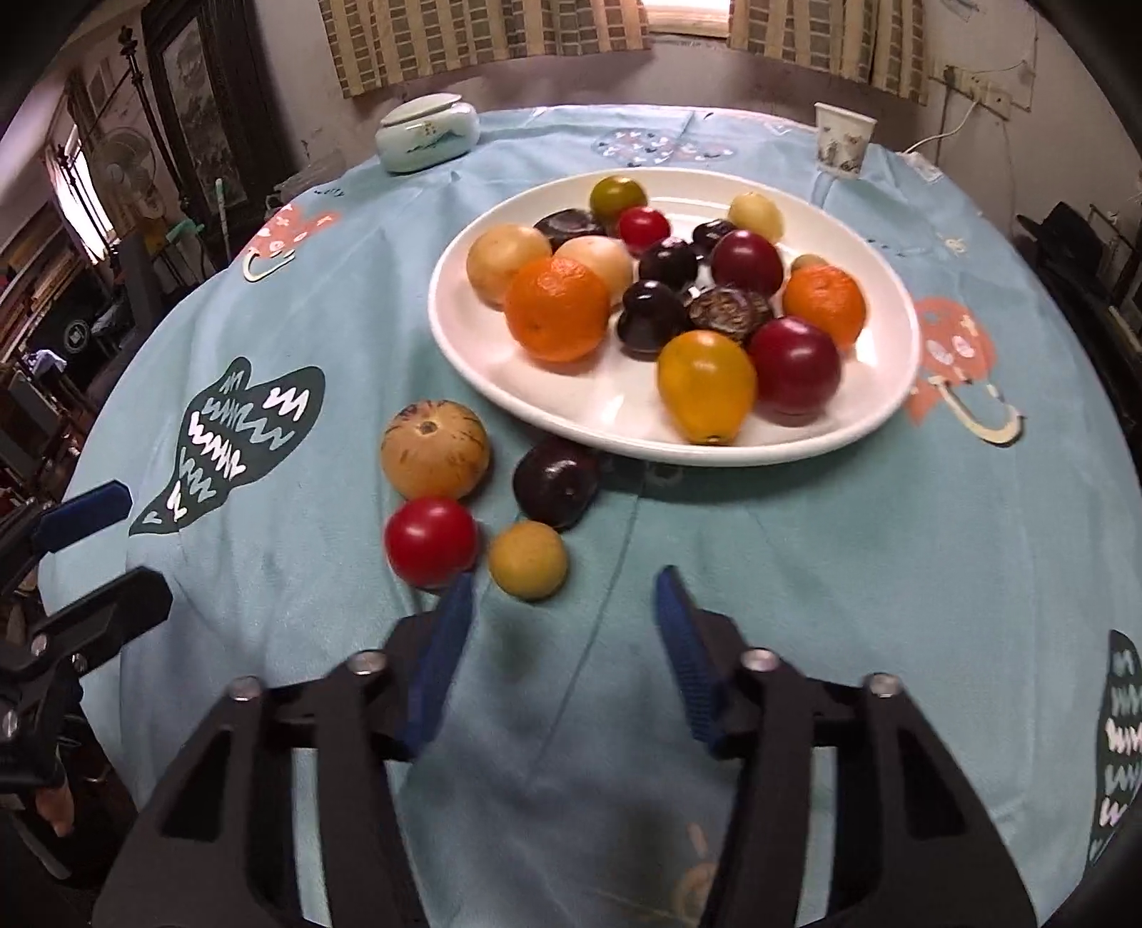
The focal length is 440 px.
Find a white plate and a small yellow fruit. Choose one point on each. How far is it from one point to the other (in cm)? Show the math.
White plate: at (886, 399), depth ≈ 13.7 cm
Small yellow fruit: at (528, 560), depth ≈ 13.3 cm
Gap in the image plane ≈ 14.8 cm
Depth gap = 13.7 − 13.3 = 0.4 cm
Straight-line distance = √(gap in the image plane² + depth gap²) = √(14.8² + 0.4²) = 14.8 cm
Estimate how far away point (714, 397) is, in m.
0.14
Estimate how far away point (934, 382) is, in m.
0.18
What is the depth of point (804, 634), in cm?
12.7
